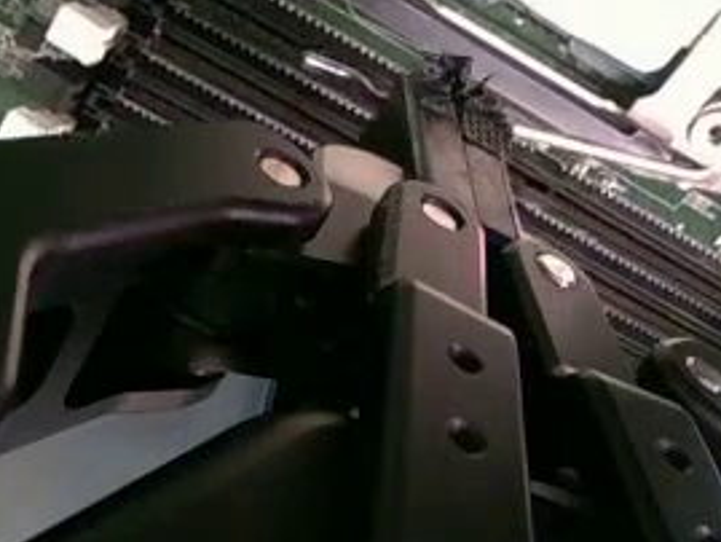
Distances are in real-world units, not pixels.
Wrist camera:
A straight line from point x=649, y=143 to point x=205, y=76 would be 0.07 m long.
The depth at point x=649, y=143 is 0.18 m.
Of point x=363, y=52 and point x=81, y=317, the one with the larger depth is point x=363, y=52.
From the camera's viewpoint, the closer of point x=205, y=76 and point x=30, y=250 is point x=30, y=250.
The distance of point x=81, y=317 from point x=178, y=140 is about 0.02 m.
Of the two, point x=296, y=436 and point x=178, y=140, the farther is point x=178, y=140.
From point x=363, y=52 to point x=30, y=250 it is 0.10 m.
